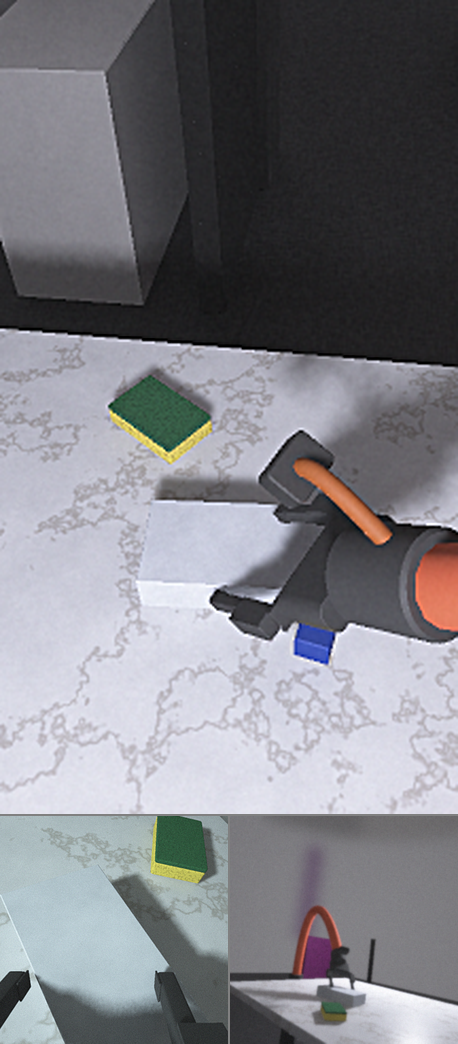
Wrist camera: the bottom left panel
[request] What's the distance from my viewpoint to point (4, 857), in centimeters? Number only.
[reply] 24.9
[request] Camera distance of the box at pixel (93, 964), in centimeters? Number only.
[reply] 15.6
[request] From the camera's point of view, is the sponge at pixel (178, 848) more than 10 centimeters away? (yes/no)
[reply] yes
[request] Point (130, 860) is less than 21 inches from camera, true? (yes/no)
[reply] yes
